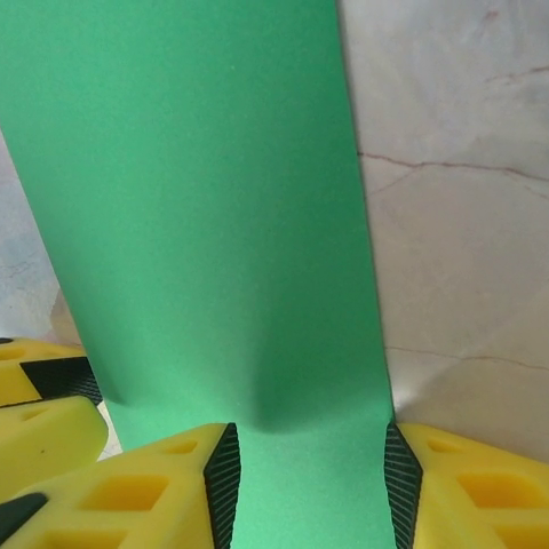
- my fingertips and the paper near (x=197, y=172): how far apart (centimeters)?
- 6.0 cm away.
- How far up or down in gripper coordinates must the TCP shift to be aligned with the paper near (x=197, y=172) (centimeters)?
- It's 5.2 cm up.
